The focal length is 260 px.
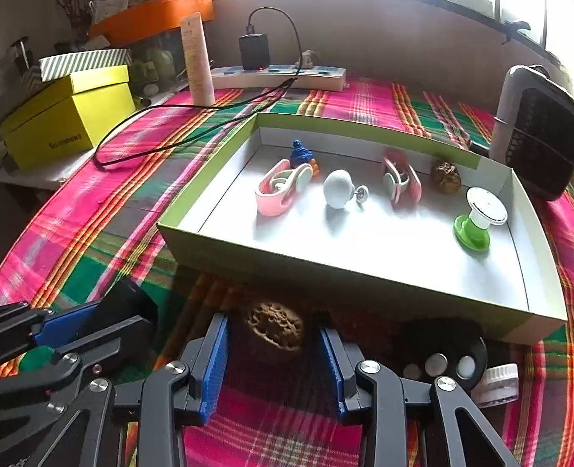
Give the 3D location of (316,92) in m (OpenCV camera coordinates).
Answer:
(0.047, -0.212, 0.352)

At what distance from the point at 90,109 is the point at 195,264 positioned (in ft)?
1.13

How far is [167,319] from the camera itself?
129 mm

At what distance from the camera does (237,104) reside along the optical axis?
1.073 ft

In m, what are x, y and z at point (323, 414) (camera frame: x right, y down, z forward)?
(0.018, 0.079, 0.096)

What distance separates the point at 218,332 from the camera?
0.313 feet

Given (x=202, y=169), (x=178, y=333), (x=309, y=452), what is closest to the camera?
(x=309, y=452)

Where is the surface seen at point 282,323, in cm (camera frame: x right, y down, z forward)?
(-0.1, 3.6, 10.1)

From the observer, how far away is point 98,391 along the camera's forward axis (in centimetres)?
5.3

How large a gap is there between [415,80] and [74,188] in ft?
2.06

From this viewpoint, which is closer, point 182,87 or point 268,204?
point 268,204

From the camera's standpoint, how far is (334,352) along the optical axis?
84 mm

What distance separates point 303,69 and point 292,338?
0.42m

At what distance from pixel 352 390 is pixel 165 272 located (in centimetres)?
12.7

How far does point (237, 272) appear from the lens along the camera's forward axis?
13.3cm

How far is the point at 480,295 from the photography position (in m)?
0.13

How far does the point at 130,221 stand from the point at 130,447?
6.43 inches

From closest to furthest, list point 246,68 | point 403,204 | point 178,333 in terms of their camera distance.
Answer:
point 178,333 < point 403,204 < point 246,68

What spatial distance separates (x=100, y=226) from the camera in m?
0.18

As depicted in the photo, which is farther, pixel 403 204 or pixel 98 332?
pixel 403 204

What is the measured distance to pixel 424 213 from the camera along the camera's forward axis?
174 mm

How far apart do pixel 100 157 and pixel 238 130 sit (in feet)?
0.72

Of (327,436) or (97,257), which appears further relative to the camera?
(97,257)
